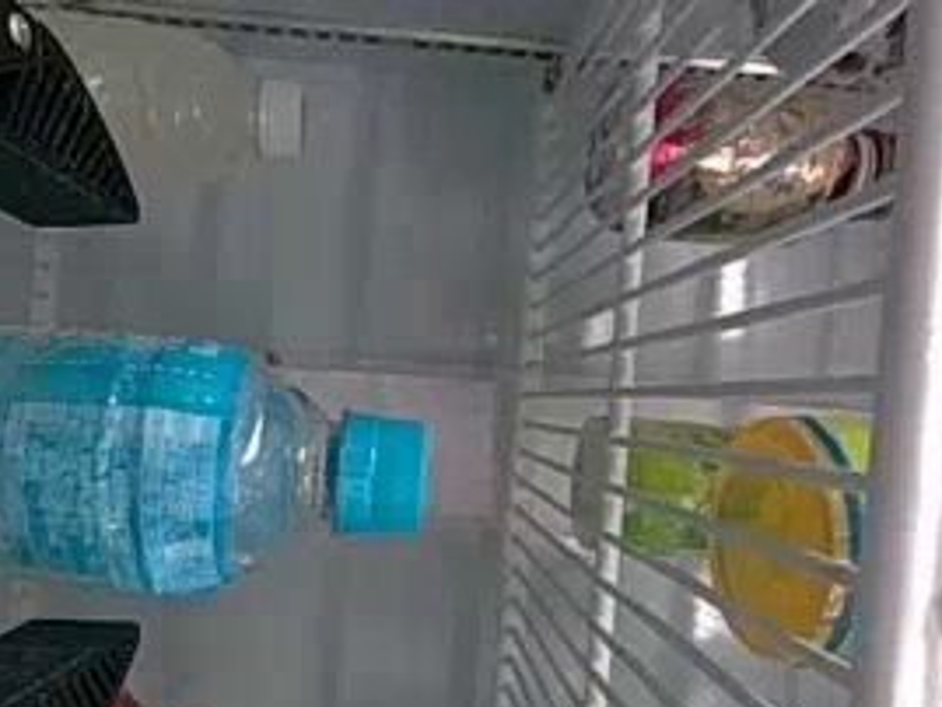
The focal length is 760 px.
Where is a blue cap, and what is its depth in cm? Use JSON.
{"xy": [379, 477], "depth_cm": 18.5}
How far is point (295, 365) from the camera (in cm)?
46.5
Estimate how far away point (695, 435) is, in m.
0.298
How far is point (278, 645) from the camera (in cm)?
47.0
